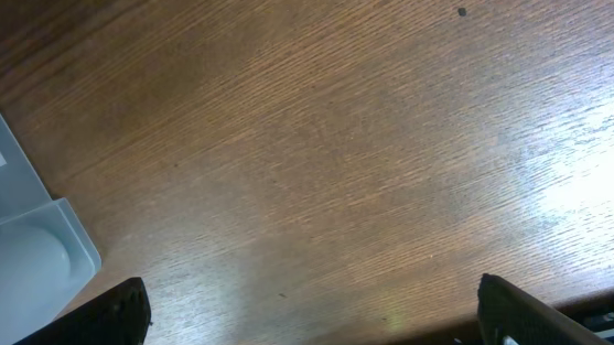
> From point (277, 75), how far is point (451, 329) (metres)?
approximately 0.228 m
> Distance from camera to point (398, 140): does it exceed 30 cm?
nope
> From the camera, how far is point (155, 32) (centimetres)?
approximately 23.2 cm
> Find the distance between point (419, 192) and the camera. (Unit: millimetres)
approximately 241 mm
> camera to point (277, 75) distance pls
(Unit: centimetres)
approximately 23.0 cm
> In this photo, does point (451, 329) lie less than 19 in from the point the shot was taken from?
yep
